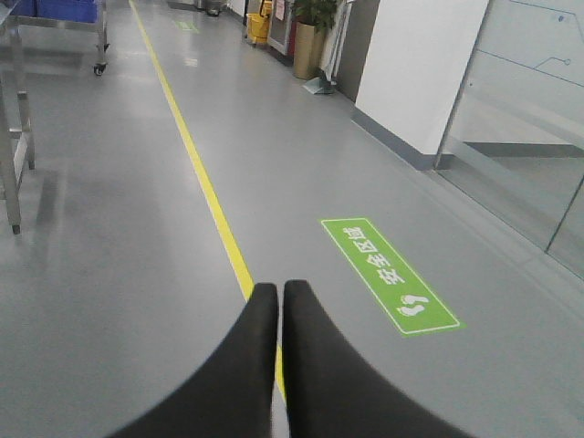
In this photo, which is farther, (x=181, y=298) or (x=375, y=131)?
(x=375, y=131)

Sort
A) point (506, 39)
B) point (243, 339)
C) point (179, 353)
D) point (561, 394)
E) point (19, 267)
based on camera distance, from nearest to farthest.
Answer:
point (243, 339) < point (179, 353) < point (561, 394) < point (19, 267) < point (506, 39)

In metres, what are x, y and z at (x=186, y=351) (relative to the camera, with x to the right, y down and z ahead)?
(-0.282, 0.452, 1.340)

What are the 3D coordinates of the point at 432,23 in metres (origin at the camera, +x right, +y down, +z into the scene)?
(0.908, -1.065, 2.759)

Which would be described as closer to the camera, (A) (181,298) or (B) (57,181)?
(A) (181,298)

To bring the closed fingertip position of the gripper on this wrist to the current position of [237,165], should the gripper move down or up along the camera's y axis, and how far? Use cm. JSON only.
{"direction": "up", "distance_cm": 21.8}

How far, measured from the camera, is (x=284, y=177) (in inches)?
98.79

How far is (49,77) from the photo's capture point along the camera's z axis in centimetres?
335.7

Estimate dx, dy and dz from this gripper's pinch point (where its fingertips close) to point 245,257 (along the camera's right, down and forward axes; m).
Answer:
(-0.148, 0.204, 1.674)

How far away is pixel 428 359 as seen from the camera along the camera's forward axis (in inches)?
57.88

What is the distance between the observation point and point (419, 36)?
9.420 feet

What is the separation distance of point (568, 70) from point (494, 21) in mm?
560

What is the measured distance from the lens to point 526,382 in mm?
1458

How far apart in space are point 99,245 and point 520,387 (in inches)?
59.97

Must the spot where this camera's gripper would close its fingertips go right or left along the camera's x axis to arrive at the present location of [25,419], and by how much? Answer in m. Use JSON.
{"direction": "left", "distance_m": 0.616}

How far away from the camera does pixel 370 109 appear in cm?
342.2

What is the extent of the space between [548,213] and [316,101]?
219.6 cm

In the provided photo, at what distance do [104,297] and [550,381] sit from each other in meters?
1.478

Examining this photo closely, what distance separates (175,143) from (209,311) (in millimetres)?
1413

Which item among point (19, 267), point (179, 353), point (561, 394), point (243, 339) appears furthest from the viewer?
point (19, 267)

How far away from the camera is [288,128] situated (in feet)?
10.659

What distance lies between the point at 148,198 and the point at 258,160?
0.789 m

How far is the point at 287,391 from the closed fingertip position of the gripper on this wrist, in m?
0.024

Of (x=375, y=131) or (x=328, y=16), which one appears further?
(x=328, y=16)

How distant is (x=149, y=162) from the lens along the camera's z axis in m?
2.391

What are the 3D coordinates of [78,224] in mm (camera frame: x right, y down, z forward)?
(-811, 100, 1815)

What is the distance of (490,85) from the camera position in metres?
2.531
